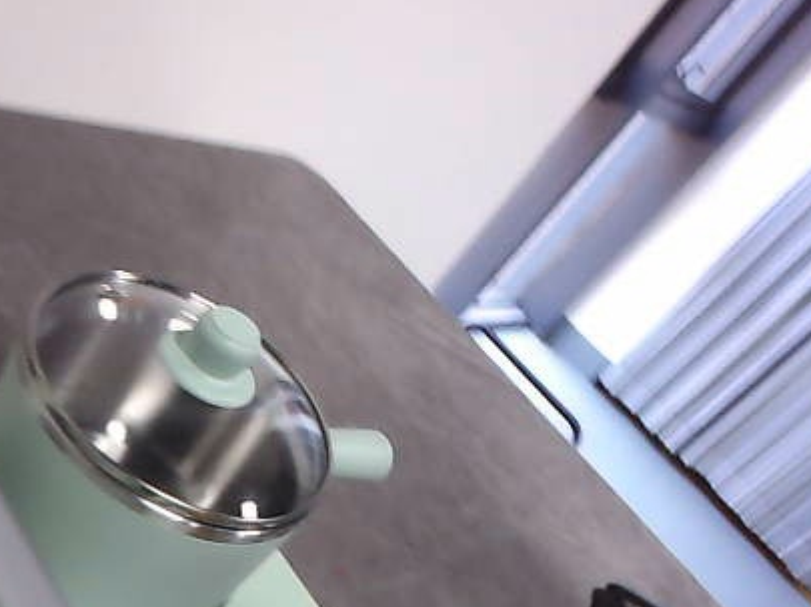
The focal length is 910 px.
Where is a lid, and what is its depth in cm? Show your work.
Pixel: (155, 379)
Edge pixels: (53, 295), (306, 510)
Size in pixels = sqrt((306 - 53)^2 + (510 - 295)^2) = 332 px
Real size ≈ 15.1 cm
Depth = focal length * real size / size in pixels = 910 * 15.1 / 332 = 41.4 cm
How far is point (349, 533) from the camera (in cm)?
66.4
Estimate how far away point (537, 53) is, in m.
1.37
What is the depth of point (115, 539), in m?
0.36
